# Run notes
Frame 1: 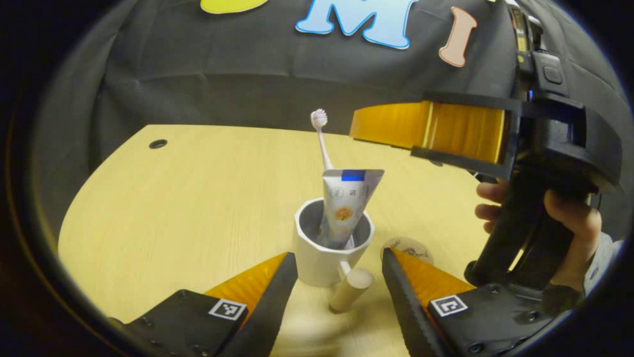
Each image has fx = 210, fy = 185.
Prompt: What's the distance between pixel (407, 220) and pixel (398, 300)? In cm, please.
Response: About 31.6 cm apart.

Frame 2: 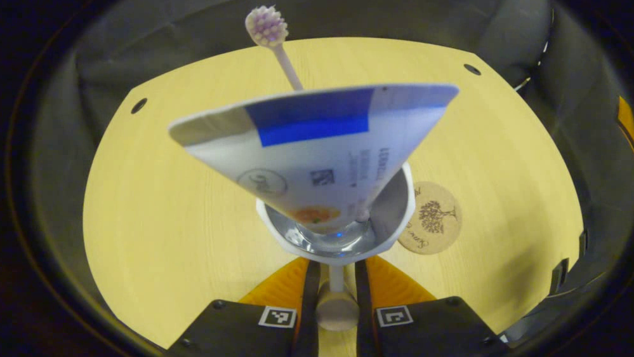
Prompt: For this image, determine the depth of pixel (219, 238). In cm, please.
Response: Maybe 21.5 cm.

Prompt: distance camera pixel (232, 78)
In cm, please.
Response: Maybe 35.3 cm.

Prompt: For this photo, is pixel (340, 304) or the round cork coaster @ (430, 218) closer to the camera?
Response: Should be pixel (340, 304).

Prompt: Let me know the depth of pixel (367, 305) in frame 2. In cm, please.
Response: Approximately 7.6 cm.

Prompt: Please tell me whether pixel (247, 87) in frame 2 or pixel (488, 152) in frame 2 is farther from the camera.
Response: It's pixel (247, 87) in frame 2.

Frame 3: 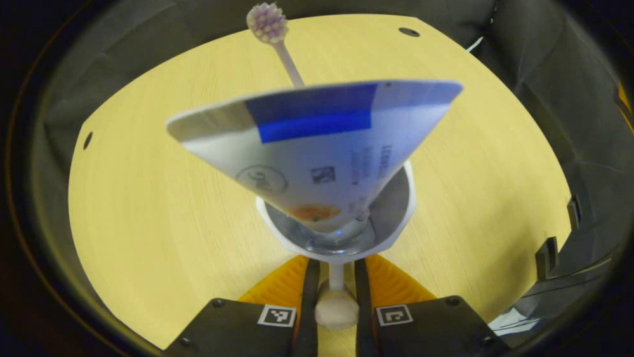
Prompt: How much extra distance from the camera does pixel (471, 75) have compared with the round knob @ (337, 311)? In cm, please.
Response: It's 22.2 cm deeper.

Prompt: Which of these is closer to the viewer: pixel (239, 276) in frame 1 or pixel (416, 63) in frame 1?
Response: Pixel (239, 276) in frame 1.

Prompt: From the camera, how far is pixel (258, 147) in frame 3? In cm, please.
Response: The depth is 4.3 cm.

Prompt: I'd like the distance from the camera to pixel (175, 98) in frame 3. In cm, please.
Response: Its depth is about 28.1 cm.

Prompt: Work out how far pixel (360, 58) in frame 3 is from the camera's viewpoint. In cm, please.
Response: Somewhere near 30.3 cm.

